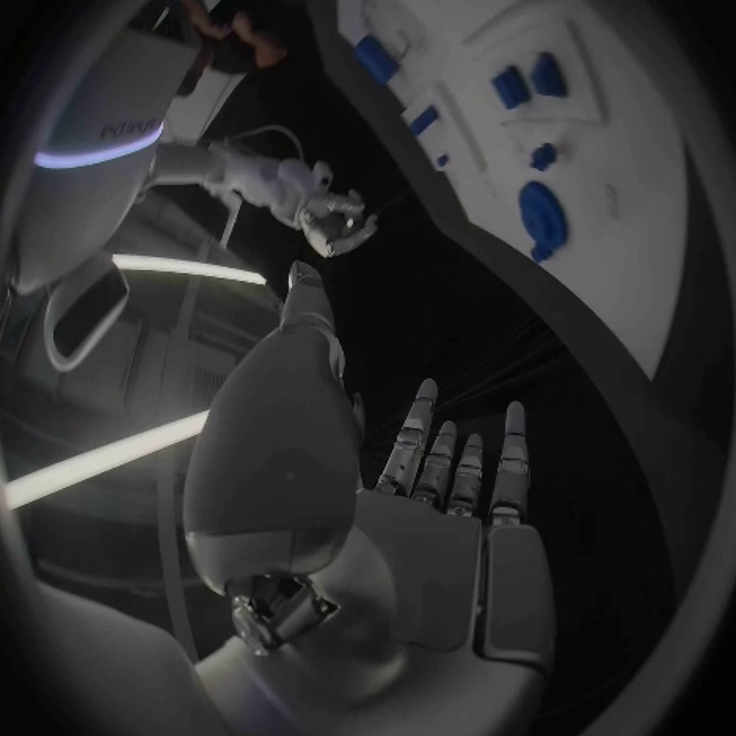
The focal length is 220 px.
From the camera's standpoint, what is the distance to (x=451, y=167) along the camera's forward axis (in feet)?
0.886

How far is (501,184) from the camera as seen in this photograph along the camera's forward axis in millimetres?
201

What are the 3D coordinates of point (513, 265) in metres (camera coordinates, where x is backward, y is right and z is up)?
(-0.319, 0.266, 0.150)

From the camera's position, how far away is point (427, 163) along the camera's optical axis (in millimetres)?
385

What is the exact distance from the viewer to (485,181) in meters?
0.231

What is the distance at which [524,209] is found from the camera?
0.163 meters

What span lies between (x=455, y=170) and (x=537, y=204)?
0.578 ft

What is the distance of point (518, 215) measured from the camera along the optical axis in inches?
8.25

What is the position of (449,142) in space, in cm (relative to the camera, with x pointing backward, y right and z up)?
(-21.5, 11.0, 24.7)

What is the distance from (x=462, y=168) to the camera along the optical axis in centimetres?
24.4

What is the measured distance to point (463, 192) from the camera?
0.327m

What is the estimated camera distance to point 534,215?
5.98 inches

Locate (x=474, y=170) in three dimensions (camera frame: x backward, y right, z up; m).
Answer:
(-0.214, 0.141, 0.210)
